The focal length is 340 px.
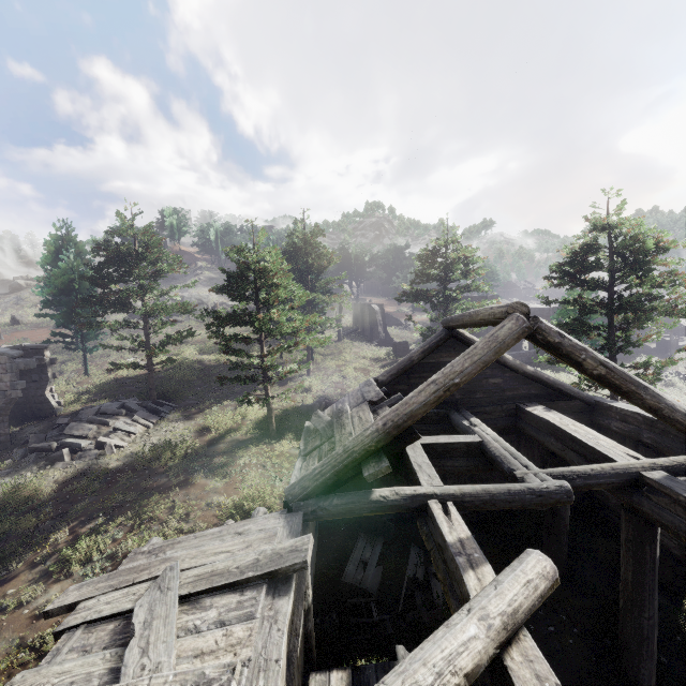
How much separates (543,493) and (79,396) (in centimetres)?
2581

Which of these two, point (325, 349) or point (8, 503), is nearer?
point (8, 503)

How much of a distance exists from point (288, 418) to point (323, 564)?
9214 millimetres

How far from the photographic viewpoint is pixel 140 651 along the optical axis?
358 centimetres

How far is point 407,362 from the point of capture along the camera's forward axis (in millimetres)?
10523

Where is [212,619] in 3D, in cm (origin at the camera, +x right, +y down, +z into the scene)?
(-148, 313, 389)

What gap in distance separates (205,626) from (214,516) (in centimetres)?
834

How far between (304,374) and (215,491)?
14.8 metres

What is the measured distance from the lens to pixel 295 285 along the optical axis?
16.0 m

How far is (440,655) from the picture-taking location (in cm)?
290

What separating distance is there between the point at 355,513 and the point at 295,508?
3.38 feet

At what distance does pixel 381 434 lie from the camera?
19.2ft

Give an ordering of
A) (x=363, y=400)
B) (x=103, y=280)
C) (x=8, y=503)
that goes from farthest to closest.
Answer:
(x=103, y=280) → (x=8, y=503) → (x=363, y=400)

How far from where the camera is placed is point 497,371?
10789mm

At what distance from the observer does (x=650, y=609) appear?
6.58m

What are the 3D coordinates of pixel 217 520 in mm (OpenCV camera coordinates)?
(-4076, 5742, 11102)

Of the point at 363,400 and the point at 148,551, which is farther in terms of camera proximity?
the point at 363,400

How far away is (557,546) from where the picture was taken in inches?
357

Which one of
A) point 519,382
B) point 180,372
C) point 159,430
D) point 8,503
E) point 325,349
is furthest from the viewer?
point 325,349

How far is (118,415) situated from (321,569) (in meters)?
14.5

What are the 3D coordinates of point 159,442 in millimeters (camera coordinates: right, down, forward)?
(-8148, 4395, 15203)

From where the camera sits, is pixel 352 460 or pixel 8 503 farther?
pixel 8 503

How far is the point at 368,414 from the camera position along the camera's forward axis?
7.63m
